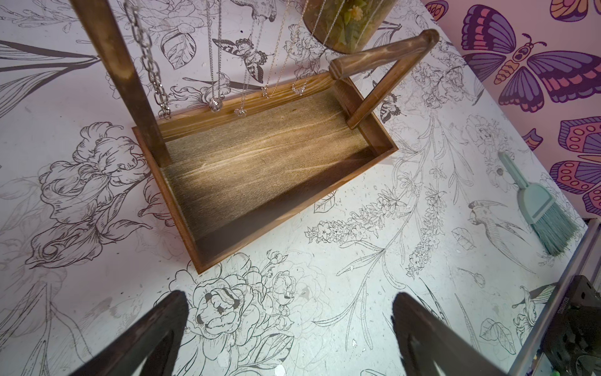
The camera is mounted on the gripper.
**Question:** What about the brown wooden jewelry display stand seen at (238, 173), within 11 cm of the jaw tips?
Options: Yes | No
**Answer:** No

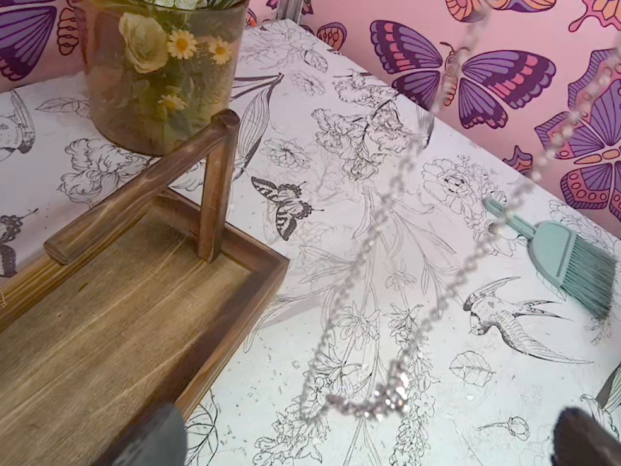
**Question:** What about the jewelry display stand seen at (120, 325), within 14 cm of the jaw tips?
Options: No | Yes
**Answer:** No

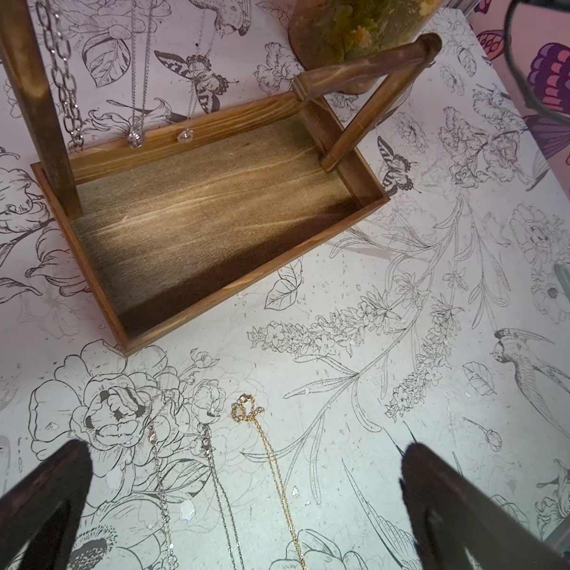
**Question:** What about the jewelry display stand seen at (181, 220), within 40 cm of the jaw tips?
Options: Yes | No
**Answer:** Yes

